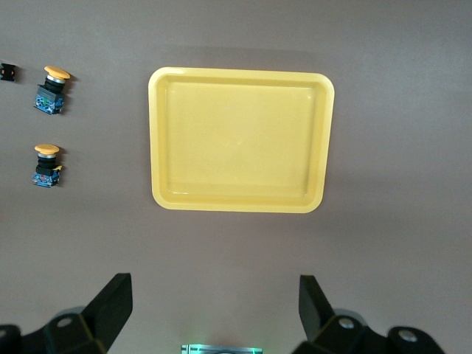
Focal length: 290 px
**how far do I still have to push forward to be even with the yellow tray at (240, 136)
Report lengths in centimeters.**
40.7 centimetres

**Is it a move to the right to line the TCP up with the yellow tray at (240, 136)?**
yes

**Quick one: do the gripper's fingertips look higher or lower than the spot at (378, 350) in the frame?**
higher

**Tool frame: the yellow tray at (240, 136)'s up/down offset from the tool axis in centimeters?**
up 9.4 centimetres

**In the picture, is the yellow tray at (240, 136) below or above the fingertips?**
above

